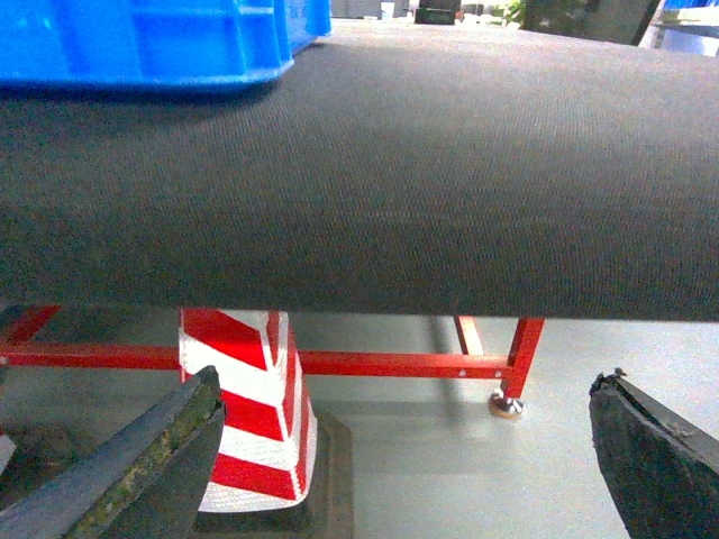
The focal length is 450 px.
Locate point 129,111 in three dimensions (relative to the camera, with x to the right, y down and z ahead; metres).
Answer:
(-0.101, -0.071, 0.189)

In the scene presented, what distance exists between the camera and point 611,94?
25.9 centimetres

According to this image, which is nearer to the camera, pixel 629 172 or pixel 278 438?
pixel 629 172

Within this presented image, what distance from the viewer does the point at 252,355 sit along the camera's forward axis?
630 mm

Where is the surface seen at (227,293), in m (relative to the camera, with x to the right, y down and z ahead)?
(-0.054, 0.006, 0.173)

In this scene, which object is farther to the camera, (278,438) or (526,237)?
(278,438)

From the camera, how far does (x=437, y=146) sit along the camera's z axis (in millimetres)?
183

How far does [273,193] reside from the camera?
0.165 metres

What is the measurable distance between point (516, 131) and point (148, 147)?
152 mm

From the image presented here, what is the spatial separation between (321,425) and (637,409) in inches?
37.02

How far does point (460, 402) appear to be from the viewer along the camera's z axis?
3.557 feet

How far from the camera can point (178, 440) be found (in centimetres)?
8.1

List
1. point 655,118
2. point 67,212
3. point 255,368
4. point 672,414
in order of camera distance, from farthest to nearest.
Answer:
point 255,368
point 655,118
point 67,212
point 672,414

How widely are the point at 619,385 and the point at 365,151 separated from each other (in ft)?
0.402

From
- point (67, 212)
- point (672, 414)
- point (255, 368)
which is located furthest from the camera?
point (255, 368)

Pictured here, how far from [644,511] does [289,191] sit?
13.8cm

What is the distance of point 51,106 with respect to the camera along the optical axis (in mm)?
190

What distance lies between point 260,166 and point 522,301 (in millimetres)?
115

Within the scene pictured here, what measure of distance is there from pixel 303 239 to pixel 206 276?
0.132 ft

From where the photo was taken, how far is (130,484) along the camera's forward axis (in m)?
0.069

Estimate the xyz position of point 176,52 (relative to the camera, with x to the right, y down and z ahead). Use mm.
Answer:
(-73, -87, 171)

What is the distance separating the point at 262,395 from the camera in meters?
0.656

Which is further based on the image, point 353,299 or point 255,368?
point 255,368
